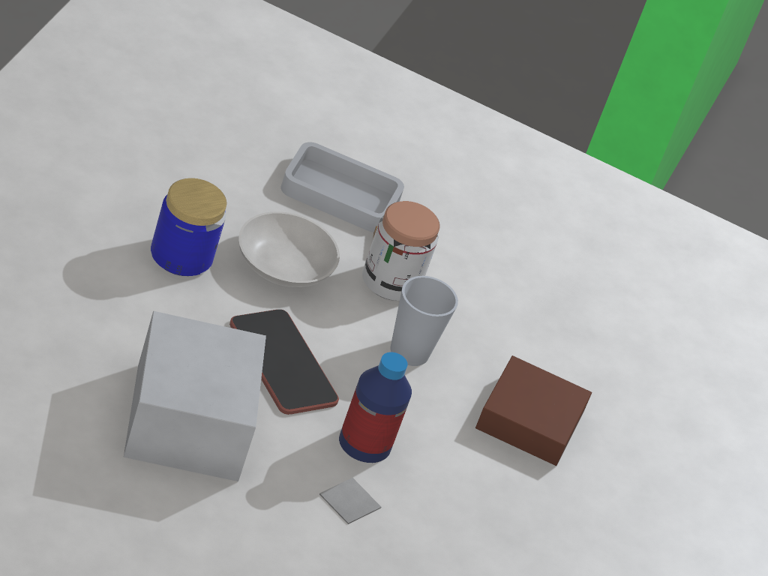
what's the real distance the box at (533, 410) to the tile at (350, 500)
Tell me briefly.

Around 0.9 feet, point to point.

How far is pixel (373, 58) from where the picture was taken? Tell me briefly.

12.1 feet.

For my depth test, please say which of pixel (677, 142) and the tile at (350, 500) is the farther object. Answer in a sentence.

I think pixel (677, 142).

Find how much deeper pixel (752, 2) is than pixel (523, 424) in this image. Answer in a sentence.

Pixel (752, 2) is 6.5 feet farther back.

